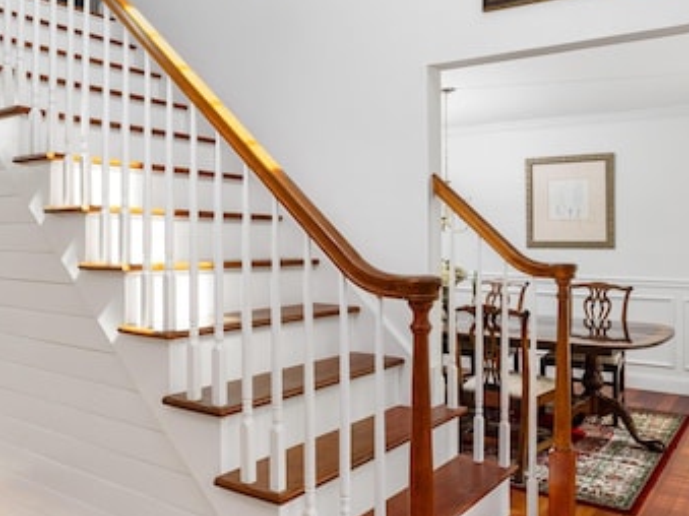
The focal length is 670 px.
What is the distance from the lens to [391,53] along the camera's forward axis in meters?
2.80

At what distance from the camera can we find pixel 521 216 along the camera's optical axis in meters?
6.27

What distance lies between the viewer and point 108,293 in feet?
7.31

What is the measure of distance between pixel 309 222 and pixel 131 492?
1191 millimetres

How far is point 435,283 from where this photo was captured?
1548 millimetres

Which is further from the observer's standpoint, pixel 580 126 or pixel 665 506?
pixel 580 126

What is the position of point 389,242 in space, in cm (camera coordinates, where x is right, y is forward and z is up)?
(19, 281, 6)

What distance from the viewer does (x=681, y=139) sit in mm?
5480

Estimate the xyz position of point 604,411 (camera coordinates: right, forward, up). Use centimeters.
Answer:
(170, 431, -100)

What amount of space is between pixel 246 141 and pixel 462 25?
1174 mm

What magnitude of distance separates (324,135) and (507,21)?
35.9 inches

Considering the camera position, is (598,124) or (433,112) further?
(598,124)

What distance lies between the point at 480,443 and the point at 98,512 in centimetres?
142

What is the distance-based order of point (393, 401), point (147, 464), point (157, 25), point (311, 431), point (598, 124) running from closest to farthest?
1. point (311, 431)
2. point (147, 464)
3. point (393, 401)
4. point (157, 25)
5. point (598, 124)

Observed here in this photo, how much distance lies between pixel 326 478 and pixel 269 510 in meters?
0.20

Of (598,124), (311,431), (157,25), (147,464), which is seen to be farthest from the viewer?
(598,124)

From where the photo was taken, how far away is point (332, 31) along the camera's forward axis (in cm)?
299

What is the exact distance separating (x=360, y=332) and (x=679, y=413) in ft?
10.3

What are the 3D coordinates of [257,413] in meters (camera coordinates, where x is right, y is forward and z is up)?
(-0.27, 2.05, -0.48)

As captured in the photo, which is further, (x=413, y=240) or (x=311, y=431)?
(x=413, y=240)

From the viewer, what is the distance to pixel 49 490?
252cm

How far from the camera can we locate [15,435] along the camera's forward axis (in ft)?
8.72

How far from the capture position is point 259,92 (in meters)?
3.25
